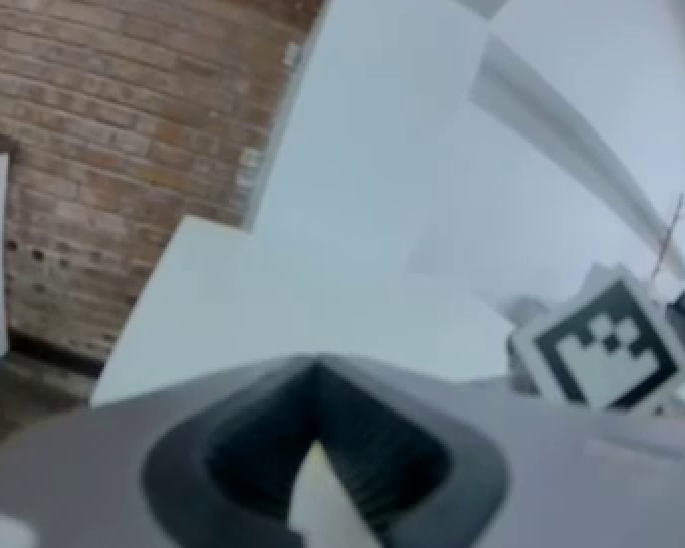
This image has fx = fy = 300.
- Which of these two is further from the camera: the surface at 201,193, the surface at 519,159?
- the surface at 519,159
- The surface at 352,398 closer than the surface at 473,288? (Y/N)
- Y
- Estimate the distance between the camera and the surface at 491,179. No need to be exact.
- 40 inches
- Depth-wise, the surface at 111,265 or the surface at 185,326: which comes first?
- the surface at 185,326
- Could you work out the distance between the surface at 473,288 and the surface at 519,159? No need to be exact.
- 21 inches
